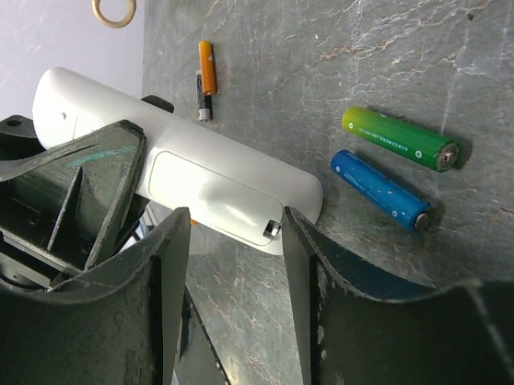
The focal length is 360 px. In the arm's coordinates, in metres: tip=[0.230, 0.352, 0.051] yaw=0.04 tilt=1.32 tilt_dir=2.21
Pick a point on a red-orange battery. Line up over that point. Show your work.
Red-orange battery: pixel (205, 49)
Where the gripper would land: (246, 215)
Gap right in the image ≈ -0.125 m
Gap up in the image ≈ 0.120 m
Image right, in the arm's axes = (cos(yaw), sin(yaw)) = (cos(0.04), sin(0.04)) = (0.999, 0.040)
Image up, in the arm's axes = (-sin(yaw), cos(yaw)) = (-0.040, 0.999)
Move = gap right * image right + gap up * image up = -0.125 * (0.999, 0.040) + 0.120 * (-0.040, 0.999) = (-0.130, 0.115) m
Target = tip + move = (0.230, 0.352) + (-0.130, 0.115) = (0.100, 0.467) m
Length of the move = sqrt((-0.130)^2 + 0.115^2) = 0.174 m
Lined up to begin with (within 0.02 m)? 0.174 >= 0.02, so no
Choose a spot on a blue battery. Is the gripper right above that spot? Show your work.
Blue battery: pixel (410, 212)
Where the gripper would land: (246, 215)
Gap right in the image ≈ 0.058 m
Gap up in the image ≈ 0.004 m
Image right, in the arm's axes = (cos(yaw), sin(yaw)) = (cos(0.04), sin(0.04)) = (0.999, 0.040)
Image up, in the arm's axes = (-sin(yaw), cos(yaw)) = (-0.040, 0.999)
Move = gap right * image right + gap up * image up = 0.058 * (0.999, 0.040) + 0.004 * (-0.040, 0.999) = (0.058, 0.006) m
Target = tip + move = (0.230, 0.352) + (0.058, 0.006) = (0.288, 0.358) m
Length of the move = sqrt(0.058^2 + 0.006^2) = 0.058 m
Lined up (within 0.02 m)? 0.058 >= 0.02, so no
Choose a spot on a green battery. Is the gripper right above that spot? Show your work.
Green battery: pixel (422, 145)
Where the gripper would land: (246, 215)
Gap right in the image ≈ 0.065 m
Gap up in the image ≈ 0.023 m
Image right, in the arm's axes = (cos(yaw), sin(yaw)) = (cos(0.04), sin(0.04)) = (0.999, 0.040)
Image up, in the arm's axes = (-sin(yaw), cos(yaw)) = (-0.040, 0.999)
Move = gap right * image right + gap up * image up = 0.065 * (0.999, 0.040) + 0.023 * (-0.040, 0.999) = (0.064, 0.026) m
Target = tip + move = (0.230, 0.352) + (0.064, 0.026) = (0.294, 0.378) m
Length of the move = sqrt(0.064^2 + 0.026^2) = 0.069 m
Lined up (within 0.02 m)? 0.069 >= 0.02, so no
